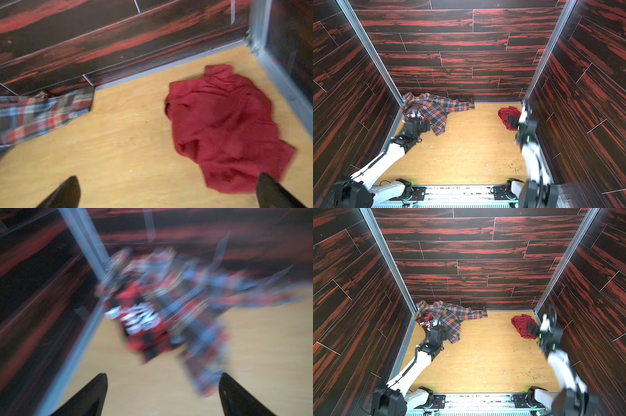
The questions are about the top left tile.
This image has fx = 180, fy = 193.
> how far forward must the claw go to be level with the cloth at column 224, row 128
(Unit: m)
0.173 m.
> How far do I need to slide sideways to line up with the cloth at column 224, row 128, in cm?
Right by 10.6 cm.
